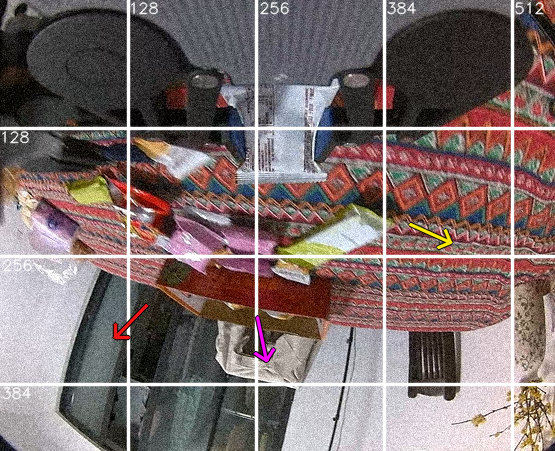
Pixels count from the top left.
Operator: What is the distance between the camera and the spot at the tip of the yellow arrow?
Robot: 0.26 m
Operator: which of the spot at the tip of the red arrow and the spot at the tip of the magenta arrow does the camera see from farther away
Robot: The spot at the tip of the red arrow
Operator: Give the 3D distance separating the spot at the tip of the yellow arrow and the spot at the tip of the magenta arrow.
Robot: 1.20 m
